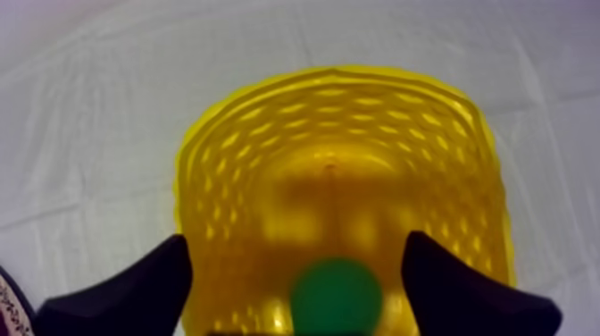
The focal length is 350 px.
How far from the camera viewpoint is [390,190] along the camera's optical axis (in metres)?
0.275

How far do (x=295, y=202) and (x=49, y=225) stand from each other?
0.825 feet

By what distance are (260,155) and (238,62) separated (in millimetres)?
110

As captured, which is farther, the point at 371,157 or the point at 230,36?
the point at 230,36

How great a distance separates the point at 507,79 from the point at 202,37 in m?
0.313

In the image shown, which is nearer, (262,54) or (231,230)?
(231,230)

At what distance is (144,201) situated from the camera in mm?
279

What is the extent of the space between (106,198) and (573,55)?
53.4 cm

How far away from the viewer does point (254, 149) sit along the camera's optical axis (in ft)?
0.811

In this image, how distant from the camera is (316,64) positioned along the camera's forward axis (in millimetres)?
309

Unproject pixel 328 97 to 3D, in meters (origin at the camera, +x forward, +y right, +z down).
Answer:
(0.219, 0.011, -0.046)

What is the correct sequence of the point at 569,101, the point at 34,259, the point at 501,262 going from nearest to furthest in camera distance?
the point at 501,262 < the point at 34,259 < the point at 569,101

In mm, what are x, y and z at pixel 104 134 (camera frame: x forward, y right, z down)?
(296, -202, -34)

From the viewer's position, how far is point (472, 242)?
20.4 cm

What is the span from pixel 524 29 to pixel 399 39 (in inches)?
6.45

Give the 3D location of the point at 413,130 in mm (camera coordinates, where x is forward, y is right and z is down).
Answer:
(242, 74, -28)

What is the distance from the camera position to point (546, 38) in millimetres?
320

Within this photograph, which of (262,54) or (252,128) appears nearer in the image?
(252,128)

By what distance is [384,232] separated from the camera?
26.8 centimetres

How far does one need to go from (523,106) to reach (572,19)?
19.4 cm

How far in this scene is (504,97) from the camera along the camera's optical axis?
0.300 metres

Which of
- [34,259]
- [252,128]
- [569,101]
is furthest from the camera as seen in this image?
[569,101]

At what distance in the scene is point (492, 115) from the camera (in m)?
0.294
